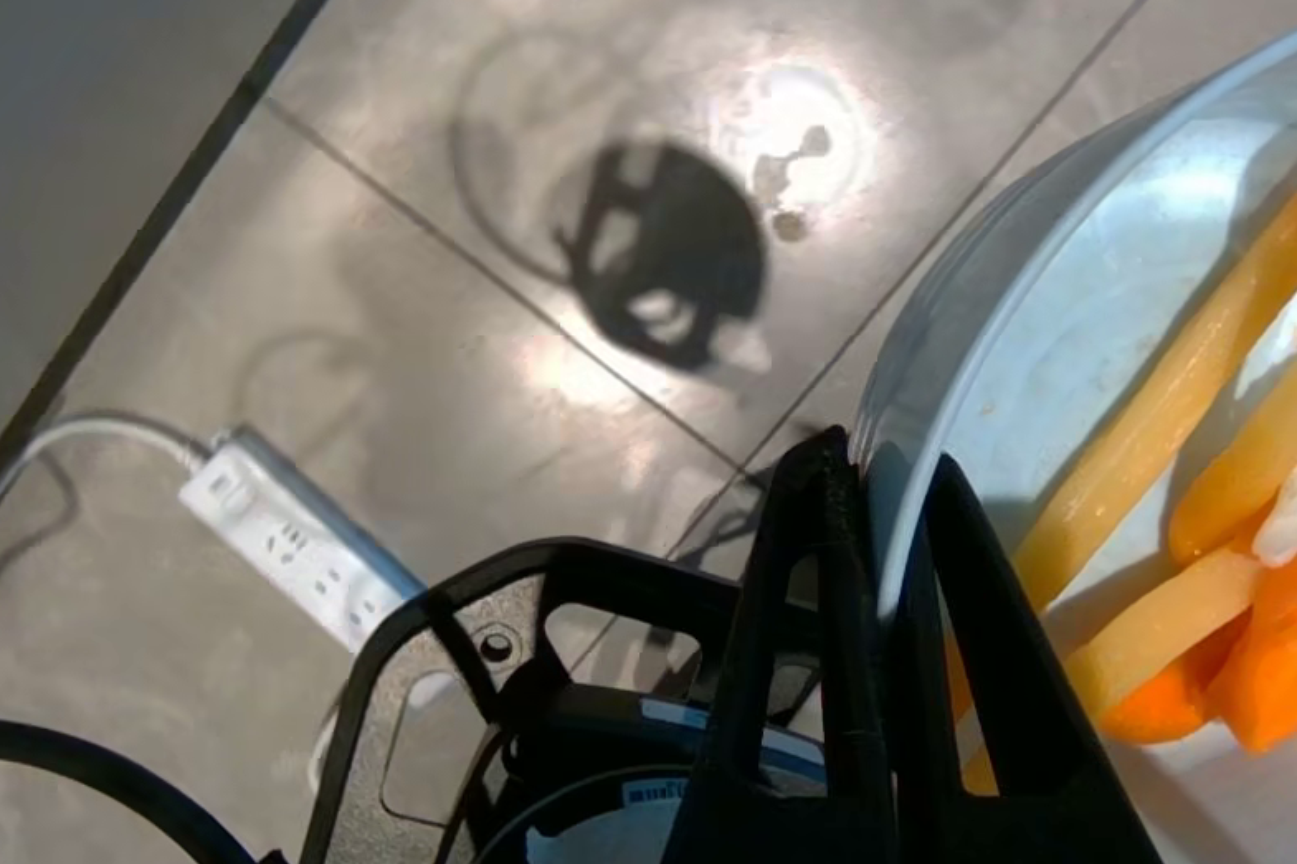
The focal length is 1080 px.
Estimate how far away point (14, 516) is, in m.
0.682
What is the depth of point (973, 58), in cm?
65.4
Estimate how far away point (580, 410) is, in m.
0.701
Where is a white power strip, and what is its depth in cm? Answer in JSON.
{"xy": [253, 496], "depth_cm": 66.9}
